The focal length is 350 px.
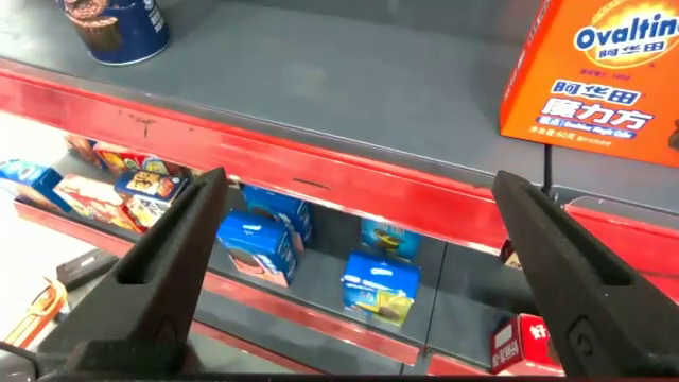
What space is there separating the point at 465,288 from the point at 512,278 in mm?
87

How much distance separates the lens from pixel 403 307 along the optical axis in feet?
1.633

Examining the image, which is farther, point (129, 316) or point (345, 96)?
point (345, 96)

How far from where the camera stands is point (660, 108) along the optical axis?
0.173m

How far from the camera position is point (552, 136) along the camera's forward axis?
8.08 inches

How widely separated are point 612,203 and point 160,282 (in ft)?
0.710

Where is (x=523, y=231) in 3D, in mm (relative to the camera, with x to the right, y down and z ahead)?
(56, 12, 104)

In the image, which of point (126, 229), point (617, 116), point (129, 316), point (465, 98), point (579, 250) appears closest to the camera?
point (129, 316)

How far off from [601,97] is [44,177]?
2.768 ft

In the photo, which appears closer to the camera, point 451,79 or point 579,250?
point 579,250

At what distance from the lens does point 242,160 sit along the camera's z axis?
0.809 feet

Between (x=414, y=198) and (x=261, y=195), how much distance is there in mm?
379

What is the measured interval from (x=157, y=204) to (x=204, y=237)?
1.763ft

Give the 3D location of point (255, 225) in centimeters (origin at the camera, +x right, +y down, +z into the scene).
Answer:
(-12.9, 5.5, 54.0)

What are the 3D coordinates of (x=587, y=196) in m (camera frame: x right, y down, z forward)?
(0.133, 0.003, 0.183)

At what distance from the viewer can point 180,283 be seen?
3.37 inches

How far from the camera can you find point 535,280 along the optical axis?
0.320 ft

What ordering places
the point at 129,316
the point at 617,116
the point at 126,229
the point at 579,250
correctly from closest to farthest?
the point at 129,316
the point at 579,250
the point at 617,116
the point at 126,229

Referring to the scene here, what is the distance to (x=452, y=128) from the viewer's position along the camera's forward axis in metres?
0.225

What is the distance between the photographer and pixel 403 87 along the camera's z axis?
249 mm

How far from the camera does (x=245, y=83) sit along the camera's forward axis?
259mm

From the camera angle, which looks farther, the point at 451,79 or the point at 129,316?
the point at 451,79
